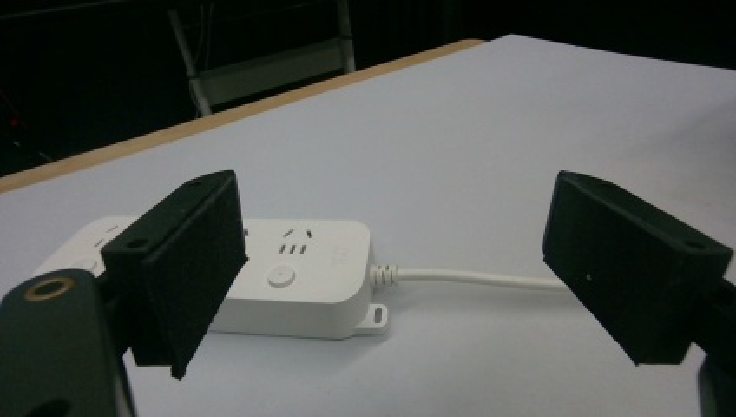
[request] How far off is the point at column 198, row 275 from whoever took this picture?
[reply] The camera is 3.2 in from the point at column 198, row 275.
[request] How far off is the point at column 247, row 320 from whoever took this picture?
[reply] The camera is 8.3 in from the point at column 247, row 320.
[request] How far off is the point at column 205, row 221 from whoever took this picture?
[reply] The camera is 3.3 in from the point at column 205, row 221.
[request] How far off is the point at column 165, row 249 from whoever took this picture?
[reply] The camera is 2.7 in from the point at column 165, row 249.
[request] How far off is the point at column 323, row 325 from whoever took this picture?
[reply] The camera is 8.0 in from the point at column 323, row 325.
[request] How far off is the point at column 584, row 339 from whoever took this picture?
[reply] The camera is 7.8 in from the point at column 584, row 339.
